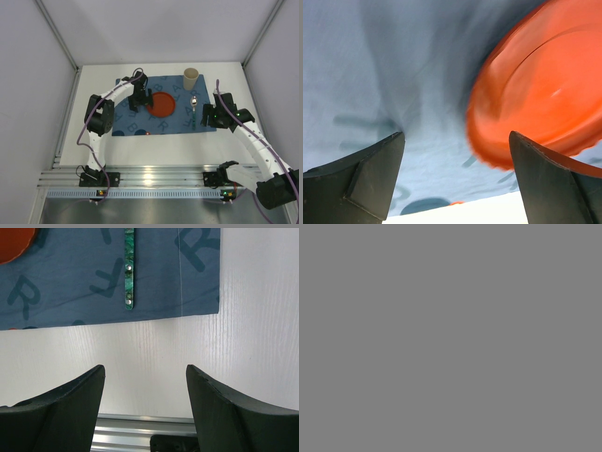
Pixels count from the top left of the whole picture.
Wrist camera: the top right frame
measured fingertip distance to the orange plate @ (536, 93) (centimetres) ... 7.4
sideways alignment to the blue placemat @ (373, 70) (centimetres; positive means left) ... 5.1
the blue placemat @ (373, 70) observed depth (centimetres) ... 11.3
